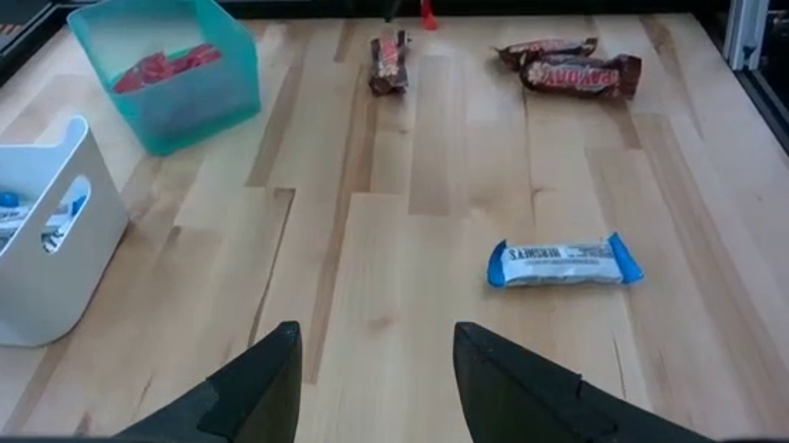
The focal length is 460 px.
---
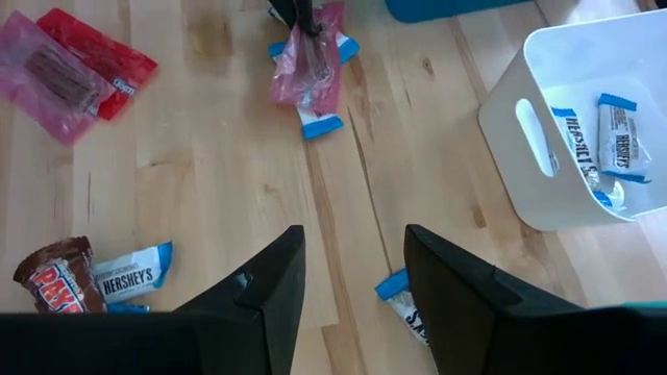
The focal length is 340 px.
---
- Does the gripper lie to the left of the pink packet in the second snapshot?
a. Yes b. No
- b
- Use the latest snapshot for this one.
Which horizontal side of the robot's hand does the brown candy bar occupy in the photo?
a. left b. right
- a
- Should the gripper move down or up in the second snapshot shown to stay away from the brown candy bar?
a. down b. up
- b
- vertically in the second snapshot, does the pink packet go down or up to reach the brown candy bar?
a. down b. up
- a
